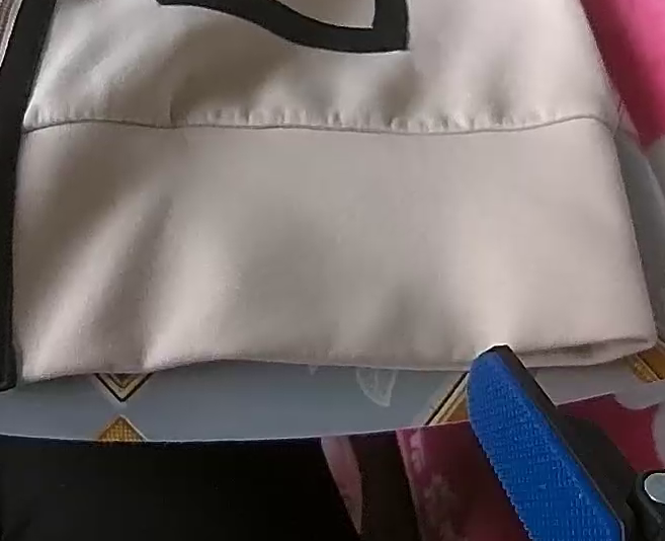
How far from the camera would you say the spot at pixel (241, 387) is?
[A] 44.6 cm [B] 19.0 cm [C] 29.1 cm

[B] 19.0 cm

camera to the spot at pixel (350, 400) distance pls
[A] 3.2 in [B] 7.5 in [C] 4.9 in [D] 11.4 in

[B] 7.5 in

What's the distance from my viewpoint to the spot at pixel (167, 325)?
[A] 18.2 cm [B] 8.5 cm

[A] 18.2 cm

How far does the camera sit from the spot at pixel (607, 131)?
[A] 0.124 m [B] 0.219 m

[B] 0.219 m

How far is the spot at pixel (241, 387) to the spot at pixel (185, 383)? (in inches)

0.7 in

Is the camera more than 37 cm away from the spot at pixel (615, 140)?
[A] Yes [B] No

[B] No

